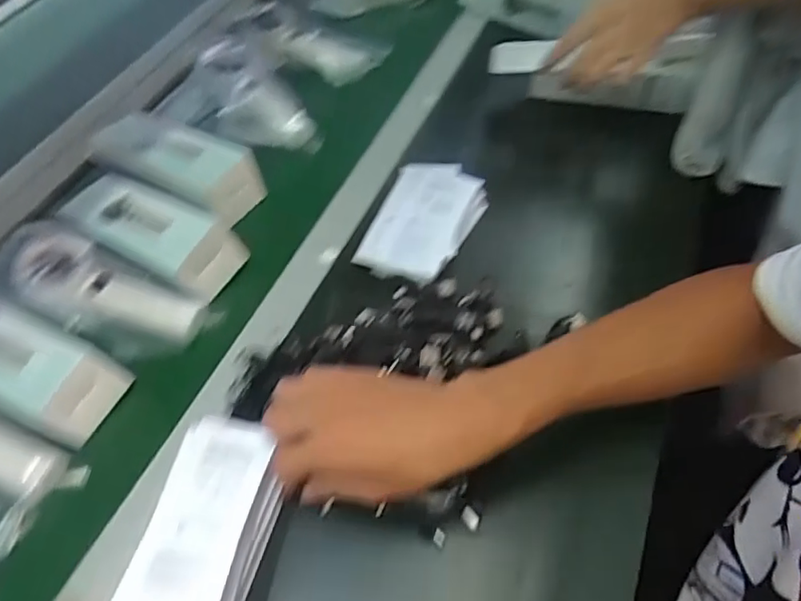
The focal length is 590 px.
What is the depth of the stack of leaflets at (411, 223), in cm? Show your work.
Edge pixels: (457, 164), (395, 275)
Real span ≈ 11.7 cm
Span in pixels = √((457 - 395)² + (275 - 164)²) = 127 px
Depth = focal length × real span / span in pixels = 590 × 11.7 / 127 = 54.4 cm
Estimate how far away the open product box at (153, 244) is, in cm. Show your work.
Edge pixels: (81, 191), (233, 277)
Real span ≈ 15.9 cm
Span in pixels = √((233 - 81)² + (277 - 191)²) = 175 px
Depth = focal length × real span / span in pixels = 590 × 15.9 / 175 = 53.6 cm
